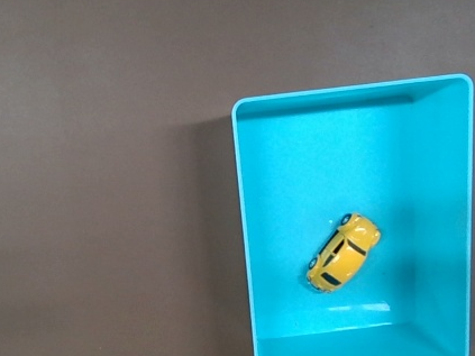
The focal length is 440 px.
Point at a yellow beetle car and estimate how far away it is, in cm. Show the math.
Position in the image: (341, 257)
Endpoints: (317, 289), (368, 219)
Size in the image = √((368 - 317)² + (289 - 219)²) = 87 px
Actual size ≈ 10.9 cm
Depth = focal length × actual size / size in the image = 440 × 10.9 / 87 = 55.1 cm
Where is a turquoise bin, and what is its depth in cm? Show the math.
Position in the image: (382, 151)
Endpoints: (245, 242), (470, 221)
Size in the image = √((470 - 245)² + (242 - 221)²) = 226 px
Actual size ≈ 25.8 cm
Depth = focal length × actual size / size in the image = 440 × 25.8 / 226 = 50.2 cm
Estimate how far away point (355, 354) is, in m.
0.536
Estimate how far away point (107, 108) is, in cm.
53.7
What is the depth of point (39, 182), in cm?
55.3
